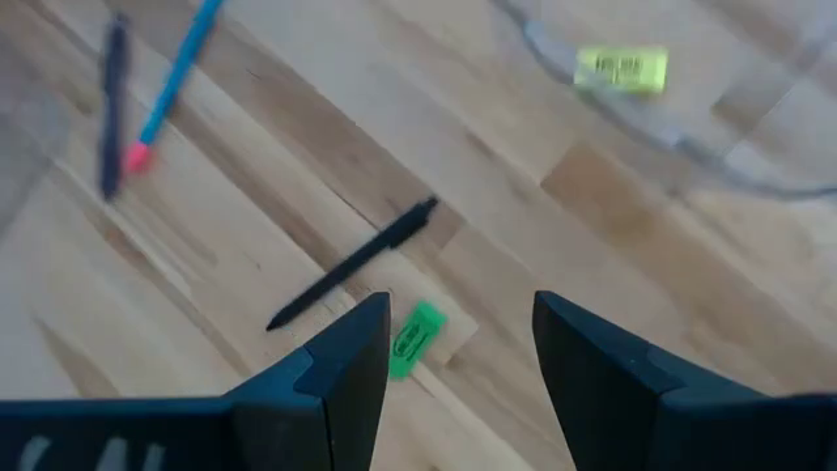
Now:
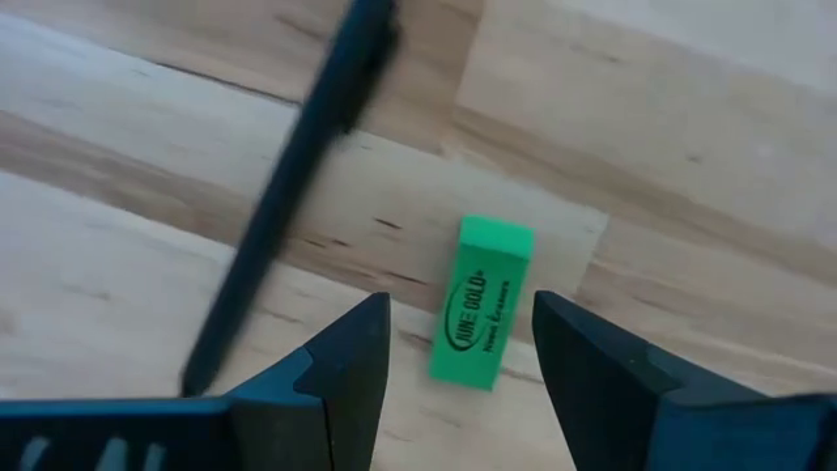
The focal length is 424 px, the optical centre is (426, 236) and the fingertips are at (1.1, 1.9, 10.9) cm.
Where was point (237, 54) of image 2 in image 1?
[363, 202]
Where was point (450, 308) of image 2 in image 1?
[399, 336]
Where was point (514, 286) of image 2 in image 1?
[429, 337]
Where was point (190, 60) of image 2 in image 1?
[343, 194]
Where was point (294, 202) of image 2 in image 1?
[358, 266]
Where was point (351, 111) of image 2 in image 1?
[396, 242]
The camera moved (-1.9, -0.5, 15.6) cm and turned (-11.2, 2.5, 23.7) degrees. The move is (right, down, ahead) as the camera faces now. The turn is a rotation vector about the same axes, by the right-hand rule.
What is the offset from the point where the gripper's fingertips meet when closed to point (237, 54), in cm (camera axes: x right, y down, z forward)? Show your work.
Match in image 1: (363, 202)
Lens distortion: small
Corrected for the turn = (363, 202) rotated by (11.2, -2.5, -23.7) degrees = (316, 152)
Shift in y = 152 - 54 = 98 px
Pixels from centre = 152 - 236 = -84 px
Depth = (focal length × move down - pixels from centre × move ahead) / shift = (424 × (-0.5) - (-84) × 15.6) / 98 = (-212 - (-1310.4)) / 98 = 1098.4 / 98 = 11.2 cm
Right of the camera = (x - centre x) × depth / focal length = (237 - 426) × 11.2 / 424 = -5.0 cm
Down from the camera = (y - centre y) × depth / focal length = (54 - 236) × 11.2 / 424 = -4.8 cm
From the fingertips = (right, down, depth) - fingertips = (-5.0, -4.8, 11.2) - (1.1, 1.9, 10.9) = (-6.1, -6.7, 0.3) cm
Would the fingertips close on that exact spot? no
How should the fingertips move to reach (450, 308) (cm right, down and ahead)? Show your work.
Match in image 1: (399, 336)
Lens distortion: small
Corrected for the turn = (399, 336) rotated by (11.2, -2.5, -23.7) degrees = (407, 260)
Shift in y = 260 - 308 = -48 px
Pixels from centre = 260 - 236 = 24 px
Depth = (focal length × move down - pixels from centre × move ahead) / shift = (424 × (-0.5) - 24 × 15.6) / (-48) = (-212 - 374.4) / (-48) = -586.4 / (-48) = 12.2 cm
Right of the camera = (x - centre x) × depth / focal length = (450 - 426) × 12.2 / 424 = 0.7 cm
Down from the camera = (y - centre y) × depth / focal length = (308 - 236) × 12.2 / 424 = 2.1 cm
From the fingertips = (right, down, depth) - fingertips = (0.7, 2.1, 12.2) - (1.1, 1.9, 10.9) = (-0.4, 0.2, 1.3) cm
Would the fingertips close on that exact spot? maybe
